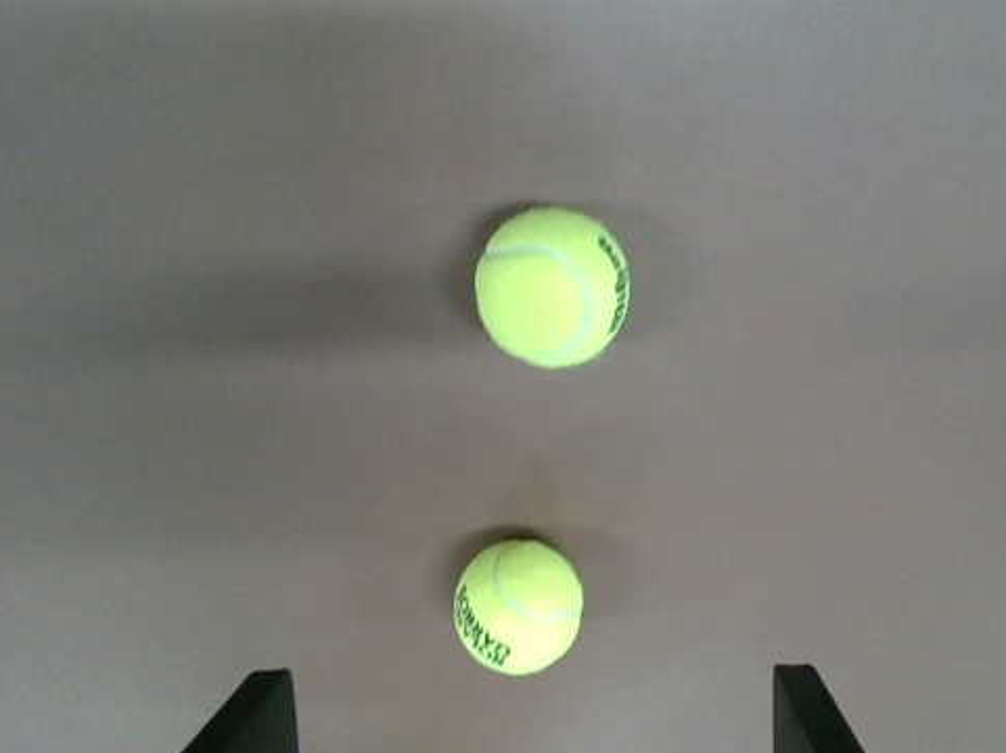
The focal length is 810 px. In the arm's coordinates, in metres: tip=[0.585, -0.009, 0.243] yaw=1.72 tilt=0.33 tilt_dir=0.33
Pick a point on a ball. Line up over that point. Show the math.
Ball: at (553, 272)
Going straight down, the gripper lands at: (528, 336)
Error right in the picture ≈ 0.011 m
Error up in the picture ≈ 0.027 m
Picture right, in the arm's axes = (cos(yaw), sin(yaw)) = (cos(1.72), sin(1.72)) = (-0.149, 0.989)
Picture up, in the arm's axes = (-sin(yaw), cos(yaw)) = (-0.989, -0.149)
Move = error right · picture right + error up · picture up = 0.011 · (-0.149, 0.989) + 0.027 · (-0.989, -0.149) = (-0.028, 0.007) m
Target = tip + move = (0.585, -0.009) + (-0.028, 0.007) = (0.557, -0.002) m
Length of the move = √((-0.028)² + 0.007²) = 0.029 m
Lined up before the move (within 0.02 m)? 0.029 ≥ 0.02, so no
